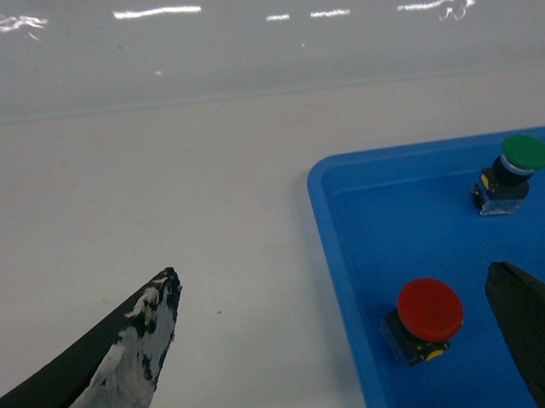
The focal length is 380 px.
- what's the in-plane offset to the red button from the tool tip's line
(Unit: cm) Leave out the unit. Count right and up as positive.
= [+6.4, -9.6]
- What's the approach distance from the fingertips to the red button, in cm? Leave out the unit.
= 8.1
